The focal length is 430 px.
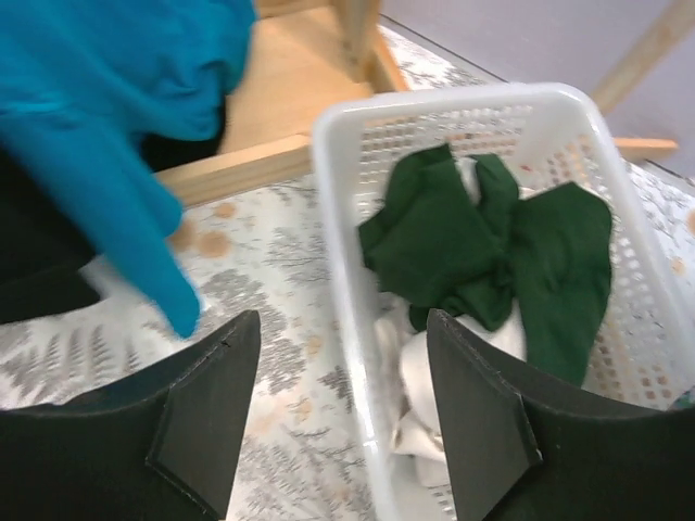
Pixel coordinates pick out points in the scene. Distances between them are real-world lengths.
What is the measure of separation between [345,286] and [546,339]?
0.14 metres

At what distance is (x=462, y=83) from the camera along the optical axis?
0.52m

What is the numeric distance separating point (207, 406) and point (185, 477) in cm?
1.5

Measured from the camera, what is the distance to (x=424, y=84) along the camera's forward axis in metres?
0.52

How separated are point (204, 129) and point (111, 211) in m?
0.23

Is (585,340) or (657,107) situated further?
(657,107)

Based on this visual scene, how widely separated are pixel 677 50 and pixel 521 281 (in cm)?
31.9

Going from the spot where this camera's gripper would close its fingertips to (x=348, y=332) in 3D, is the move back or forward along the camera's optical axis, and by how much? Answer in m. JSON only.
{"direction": "forward", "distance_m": 0.154}

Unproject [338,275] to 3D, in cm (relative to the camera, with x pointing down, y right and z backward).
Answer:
(0.7, -0.7, -31.7)

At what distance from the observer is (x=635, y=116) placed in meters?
0.48

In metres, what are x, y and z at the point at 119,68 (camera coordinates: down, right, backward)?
(-0.156, -0.181, -0.334)

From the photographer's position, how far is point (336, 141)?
37.4 centimetres

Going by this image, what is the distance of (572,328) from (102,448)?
1.031 feet

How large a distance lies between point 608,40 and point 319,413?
1.497 ft

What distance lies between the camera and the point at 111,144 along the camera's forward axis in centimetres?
20.3

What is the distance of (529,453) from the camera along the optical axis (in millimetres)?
66

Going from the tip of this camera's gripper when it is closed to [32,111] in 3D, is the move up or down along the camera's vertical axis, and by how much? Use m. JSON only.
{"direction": "up", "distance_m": 0.076}

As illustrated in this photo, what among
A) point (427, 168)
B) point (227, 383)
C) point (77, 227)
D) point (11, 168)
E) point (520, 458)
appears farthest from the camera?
point (427, 168)

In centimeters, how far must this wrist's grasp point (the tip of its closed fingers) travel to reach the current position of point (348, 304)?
16.0

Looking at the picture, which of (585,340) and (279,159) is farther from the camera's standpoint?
(279,159)

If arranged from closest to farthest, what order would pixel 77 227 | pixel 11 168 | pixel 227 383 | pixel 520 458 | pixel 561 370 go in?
pixel 520 458 → pixel 227 383 → pixel 11 168 → pixel 77 227 → pixel 561 370

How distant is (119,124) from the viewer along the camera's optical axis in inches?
11.46

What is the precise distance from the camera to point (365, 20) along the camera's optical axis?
42.2 cm

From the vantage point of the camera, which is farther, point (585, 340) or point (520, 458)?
point (585, 340)

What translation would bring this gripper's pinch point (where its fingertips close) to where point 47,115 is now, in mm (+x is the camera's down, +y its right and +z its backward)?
(-76, -113, -11)

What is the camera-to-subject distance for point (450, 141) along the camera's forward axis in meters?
0.42

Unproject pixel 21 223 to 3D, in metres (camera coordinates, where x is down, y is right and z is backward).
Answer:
(-0.016, -0.123, -0.159)
